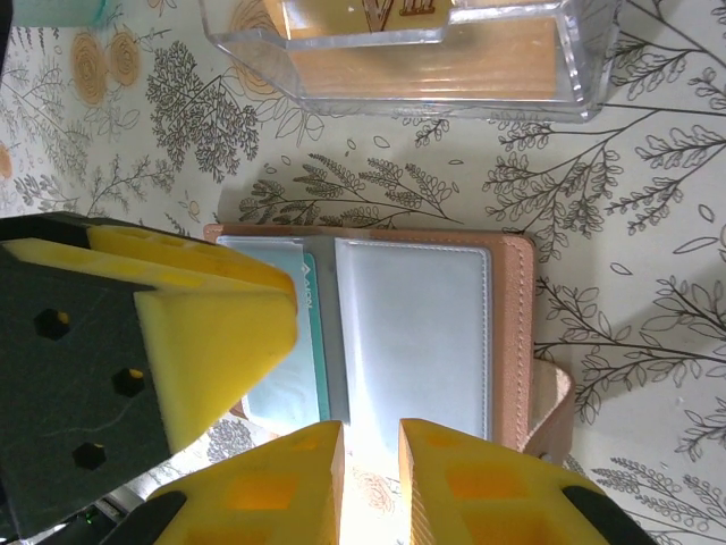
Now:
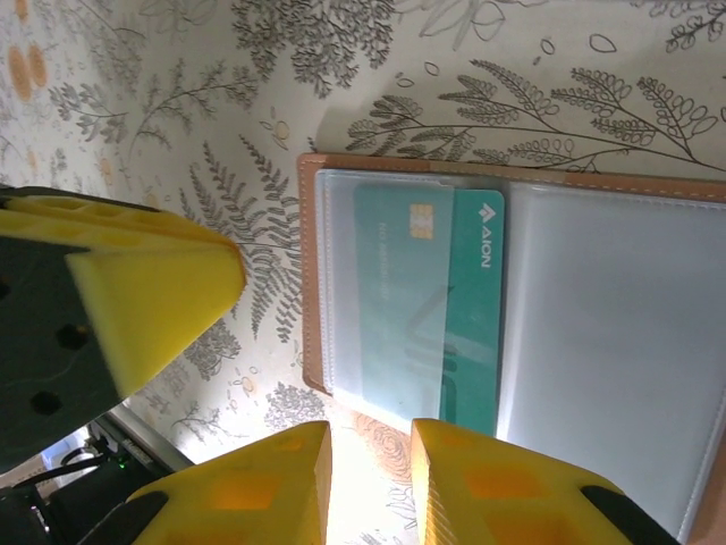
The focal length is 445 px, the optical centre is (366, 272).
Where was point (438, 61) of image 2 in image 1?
[289, 155]
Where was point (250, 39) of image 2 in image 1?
[165, 139]
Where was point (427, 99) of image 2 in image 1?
[286, 181]
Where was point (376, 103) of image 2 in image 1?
[254, 186]
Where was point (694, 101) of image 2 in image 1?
[437, 178]
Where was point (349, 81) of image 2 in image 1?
[235, 169]
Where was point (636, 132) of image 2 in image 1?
[411, 199]
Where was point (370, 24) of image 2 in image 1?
[243, 129]
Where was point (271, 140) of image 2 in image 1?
[187, 215]
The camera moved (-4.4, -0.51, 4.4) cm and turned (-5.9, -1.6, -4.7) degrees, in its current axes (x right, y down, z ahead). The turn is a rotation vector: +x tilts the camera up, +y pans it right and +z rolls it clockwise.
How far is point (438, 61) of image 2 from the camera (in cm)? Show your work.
Match in image 1: (289, 155)
Lens distortion: small
Without the rotation = (289, 155) rotated by (5.9, 1.6, 4.7) degrees = (311, 99)
Parallax in x = 311 - 438 = -127 px
Pixels from centre = 311 - 366 = -55 px
Depth = (focal length × move right - pixels from centre × move ahead) / parallax = (445 × (-4.4) - (-55) × 4.4) / (-127) = (-1958 - (-242)) / (-127) = -1716 / (-127) = 13.5 cm
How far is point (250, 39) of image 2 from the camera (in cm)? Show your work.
Match in image 1: (165, 139)
Lens distortion: small
Without the rotation = (165, 139) rotated by (5.9, 1.6, 4.7) degrees = (186, 73)
Parallax in x = 186 - 250 = -64 px
Pixels from centre = 186 - 366 = -180 px
Depth = (focal length × move right - pixels from centre × move ahead) / parallax = (445 × (-4.4) - (-180) × 4.4) / (-64) = (-1958 - (-792)) / (-64) = -1166 / (-64) = 18.2 cm
